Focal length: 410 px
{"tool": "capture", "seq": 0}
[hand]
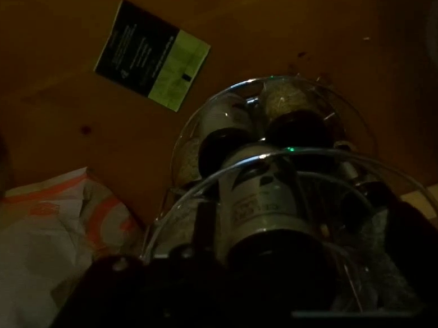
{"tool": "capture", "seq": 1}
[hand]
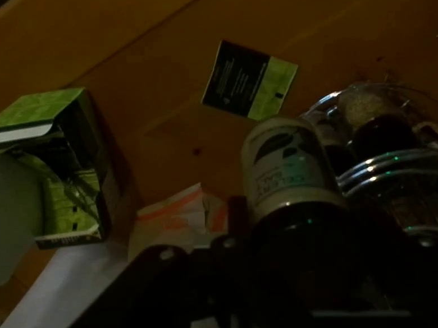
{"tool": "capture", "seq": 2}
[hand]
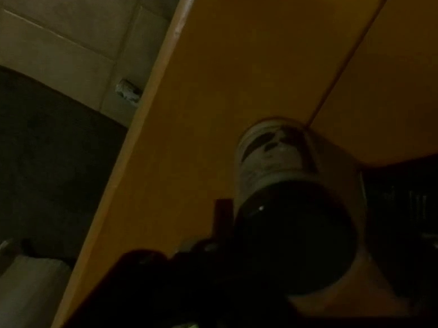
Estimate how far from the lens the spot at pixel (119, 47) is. 1111 millimeters
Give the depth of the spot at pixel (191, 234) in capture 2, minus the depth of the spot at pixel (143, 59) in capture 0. -87 millimeters
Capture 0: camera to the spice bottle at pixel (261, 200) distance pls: 179 millimeters
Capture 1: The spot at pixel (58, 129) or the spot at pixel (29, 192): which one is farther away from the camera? The spot at pixel (29, 192)
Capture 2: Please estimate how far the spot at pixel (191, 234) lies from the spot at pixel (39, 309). 951 millimeters
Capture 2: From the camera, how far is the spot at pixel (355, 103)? 220 millimeters
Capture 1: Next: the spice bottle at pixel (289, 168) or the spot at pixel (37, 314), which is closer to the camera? The spice bottle at pixel (289, 168)
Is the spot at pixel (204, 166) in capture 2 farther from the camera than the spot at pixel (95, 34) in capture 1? No
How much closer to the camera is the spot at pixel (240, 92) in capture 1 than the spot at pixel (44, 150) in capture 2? 833 millimeters
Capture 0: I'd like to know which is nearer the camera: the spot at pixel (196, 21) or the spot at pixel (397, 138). The spot at pixel (196, 21)
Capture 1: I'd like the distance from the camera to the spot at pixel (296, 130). 201 millimeters
